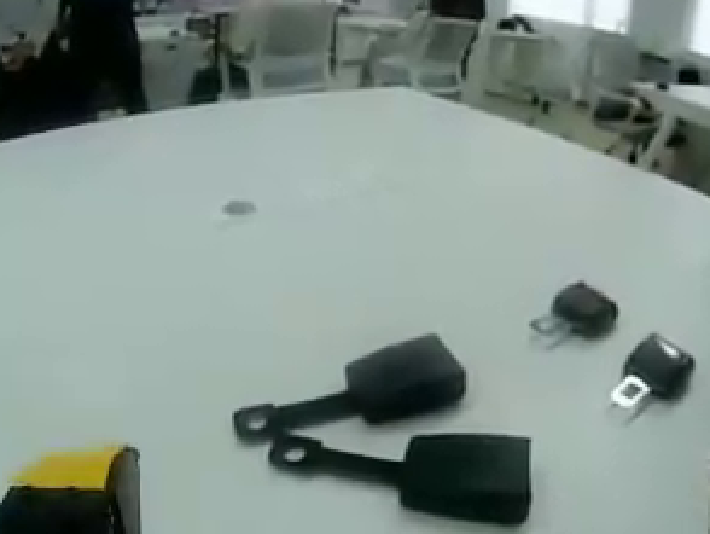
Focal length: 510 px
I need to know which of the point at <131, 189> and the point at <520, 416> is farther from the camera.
the point at <131, 189>
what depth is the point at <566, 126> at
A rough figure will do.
3305 millimetres
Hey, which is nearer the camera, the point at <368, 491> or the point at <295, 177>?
the point at <368, 491>
